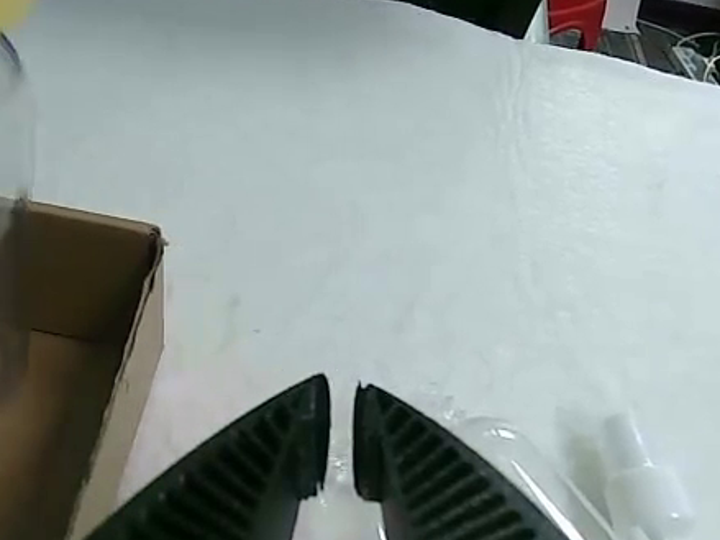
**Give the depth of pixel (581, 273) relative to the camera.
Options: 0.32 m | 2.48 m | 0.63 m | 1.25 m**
0.32 m

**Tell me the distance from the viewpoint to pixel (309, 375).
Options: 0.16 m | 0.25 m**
0.25 m

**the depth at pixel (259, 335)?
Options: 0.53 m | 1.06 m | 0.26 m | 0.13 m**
0.26 m

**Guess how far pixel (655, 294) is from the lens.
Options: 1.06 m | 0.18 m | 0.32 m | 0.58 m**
0.32 m

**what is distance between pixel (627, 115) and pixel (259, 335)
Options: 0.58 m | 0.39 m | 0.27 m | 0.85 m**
0.27 m

